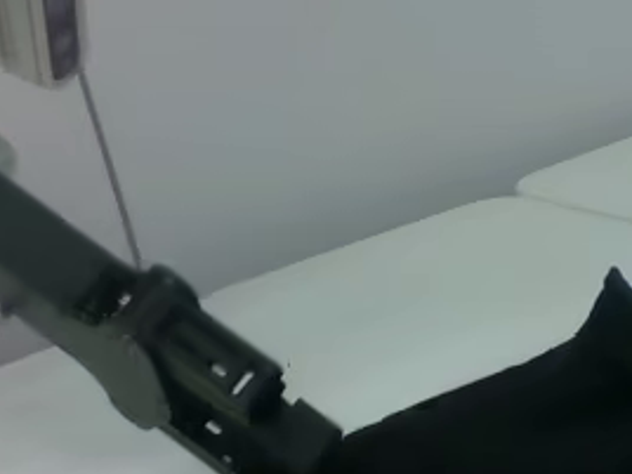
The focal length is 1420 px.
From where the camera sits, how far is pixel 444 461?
51.4 cm

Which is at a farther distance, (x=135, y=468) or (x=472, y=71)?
(x=472, y=71)

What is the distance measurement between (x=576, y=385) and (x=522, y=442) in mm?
47

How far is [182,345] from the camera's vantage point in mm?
493

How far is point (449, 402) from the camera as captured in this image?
0.565 meters

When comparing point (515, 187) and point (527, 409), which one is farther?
point (515, 187)

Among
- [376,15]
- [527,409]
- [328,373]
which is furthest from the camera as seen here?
[376,15]

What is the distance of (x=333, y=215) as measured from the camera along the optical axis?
2.905 ft

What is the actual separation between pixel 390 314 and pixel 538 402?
17.5 cm

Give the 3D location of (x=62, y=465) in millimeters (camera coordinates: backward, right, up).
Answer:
(-624, -109, -99)

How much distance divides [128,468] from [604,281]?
0.239 m

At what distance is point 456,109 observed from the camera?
0.901 meters

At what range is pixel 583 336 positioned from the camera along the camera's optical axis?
0.593 m

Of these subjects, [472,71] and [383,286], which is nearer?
[383,286]

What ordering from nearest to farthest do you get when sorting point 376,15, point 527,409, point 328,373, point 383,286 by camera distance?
point 527,409 → point 328,373 → point 383,286 → point 376,15

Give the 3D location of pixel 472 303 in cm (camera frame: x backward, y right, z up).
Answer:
(-69.3, 7.6, -3.2)

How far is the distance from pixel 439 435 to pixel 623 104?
46.6cm

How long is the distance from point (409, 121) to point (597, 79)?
137 mm

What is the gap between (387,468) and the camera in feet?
1.700

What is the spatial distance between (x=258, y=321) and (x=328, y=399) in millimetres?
139

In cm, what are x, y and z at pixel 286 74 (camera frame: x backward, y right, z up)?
(-85.9, -1.7, 9.6)

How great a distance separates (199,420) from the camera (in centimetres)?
52.6

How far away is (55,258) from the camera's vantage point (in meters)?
0.494
